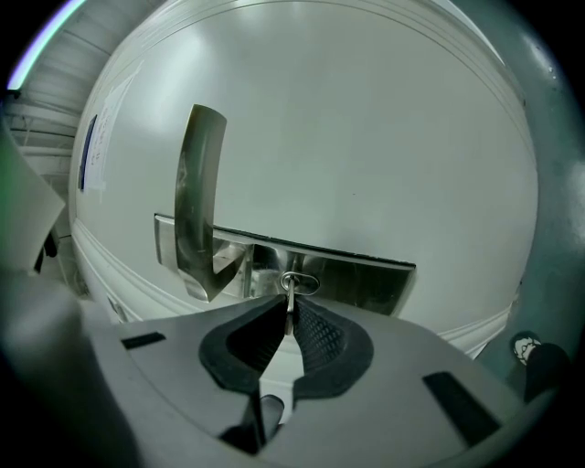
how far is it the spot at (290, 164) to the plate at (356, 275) About 12.1 cm apart.
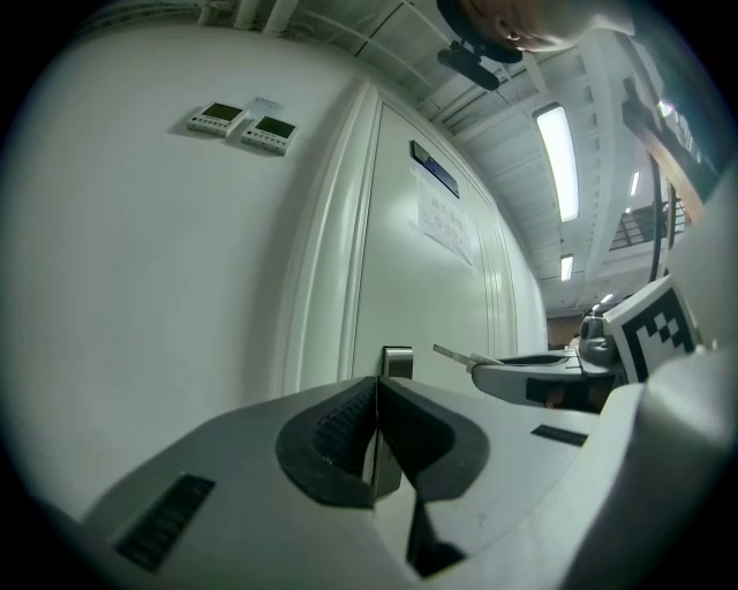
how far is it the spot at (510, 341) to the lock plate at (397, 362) About 83.6 cm apart.
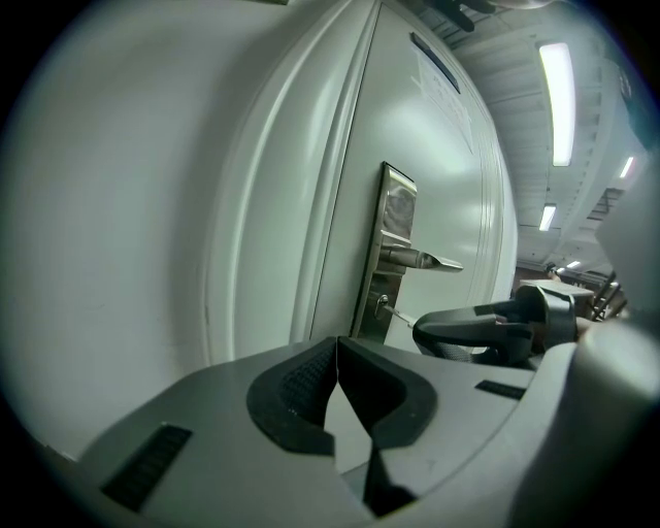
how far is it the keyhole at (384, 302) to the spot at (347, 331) About 6.7 cm apart.
